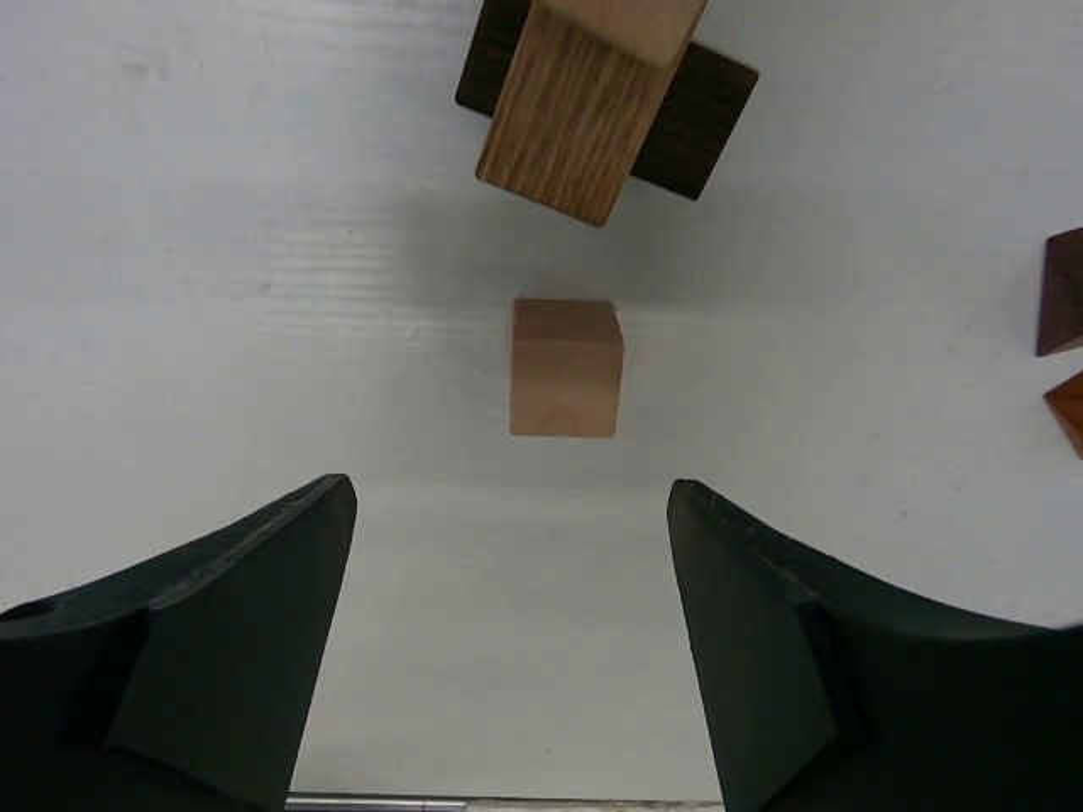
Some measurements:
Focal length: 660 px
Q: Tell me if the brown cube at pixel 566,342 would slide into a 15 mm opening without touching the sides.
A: No
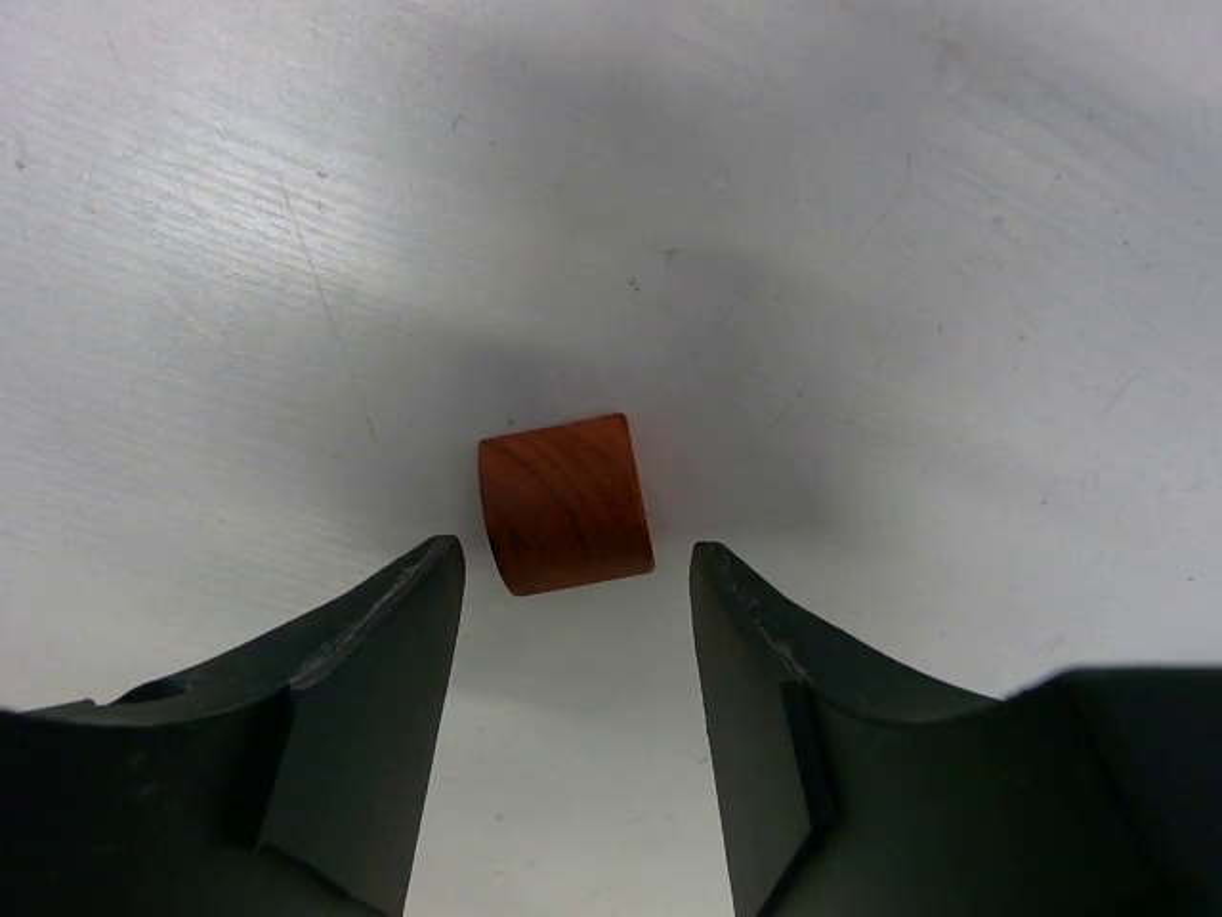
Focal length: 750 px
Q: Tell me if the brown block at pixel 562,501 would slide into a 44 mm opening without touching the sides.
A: Yes
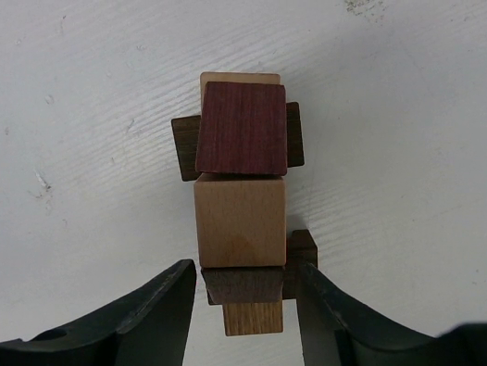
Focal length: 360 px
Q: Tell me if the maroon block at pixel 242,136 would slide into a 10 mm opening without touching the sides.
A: No
